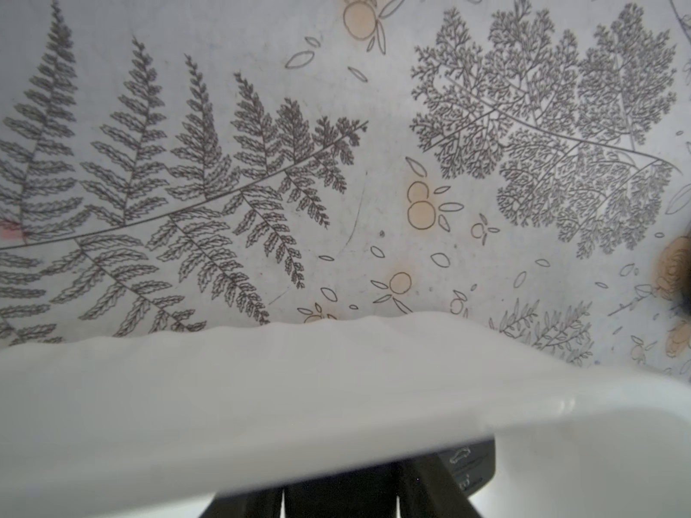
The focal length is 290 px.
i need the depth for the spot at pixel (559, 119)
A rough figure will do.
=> 5in
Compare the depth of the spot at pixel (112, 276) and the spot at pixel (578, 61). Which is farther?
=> The spot at pixel (578, 61)
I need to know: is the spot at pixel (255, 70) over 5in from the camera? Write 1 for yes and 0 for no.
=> 0
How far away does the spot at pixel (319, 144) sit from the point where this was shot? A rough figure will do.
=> 4in
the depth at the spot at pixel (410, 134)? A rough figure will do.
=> 4in
